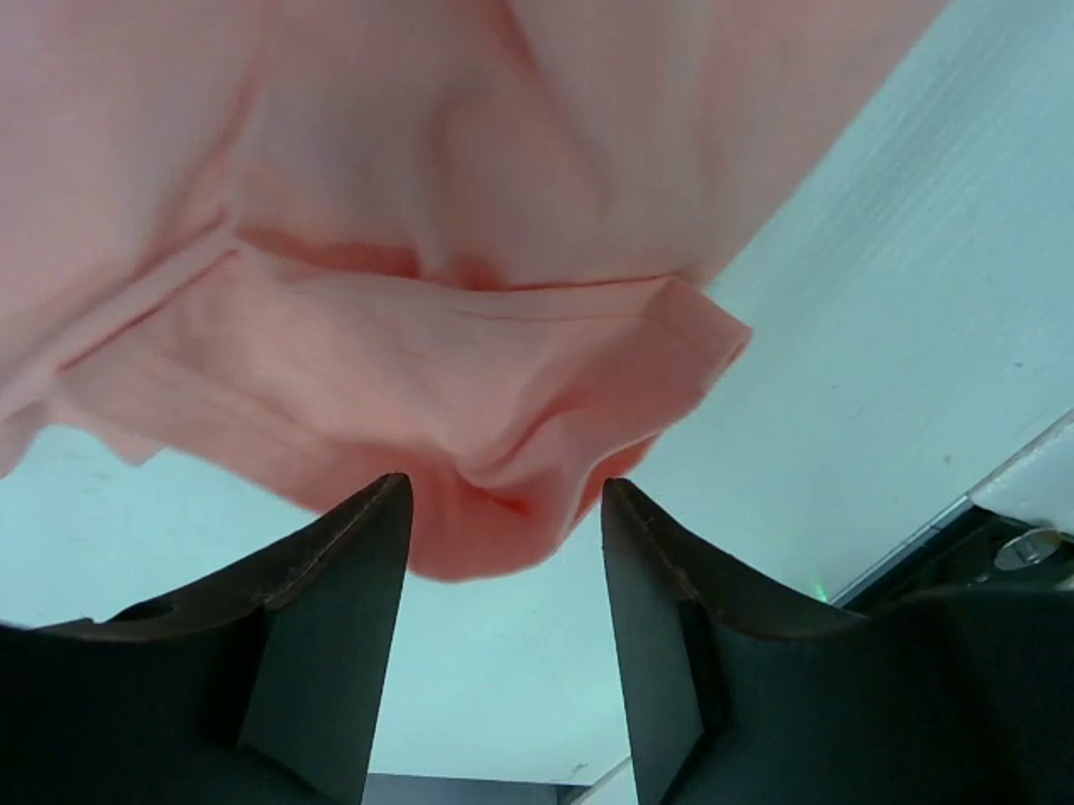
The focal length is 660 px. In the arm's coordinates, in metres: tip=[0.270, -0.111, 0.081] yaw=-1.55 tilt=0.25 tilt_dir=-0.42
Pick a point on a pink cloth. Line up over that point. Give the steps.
Pink cloth: at (326, 244)
Going straight down, the gripper lands at: (493, 368)
Offset right in the image ≈ -0.041 m
Offset up in the image ≈ 0.037 m
Image right, in the arm's axes = (cos(yaw), sin(yaw)) = (cos(-1.55), sin(-1.55)) = (0.021, -1.000)
Image up, in the arm's axes = (-sin(yaw), cos(yaw)) = (1.000, 0.021)
Move = offset right · image right + offset up · image up = -0.041 · (0.021, -1.000) + 0.037 · (1.000, 0.021) = (0.036, 0.042) m
Goal = tip + move = (0.270, -0.111) + (0.036, 0.042) = (0.306, -0.069) m
Distance to move = √(0.036² + 0.042²) = 0.055 m
Already lined up (within 0.02 m)? 0.055 ≥ 0.02, so no
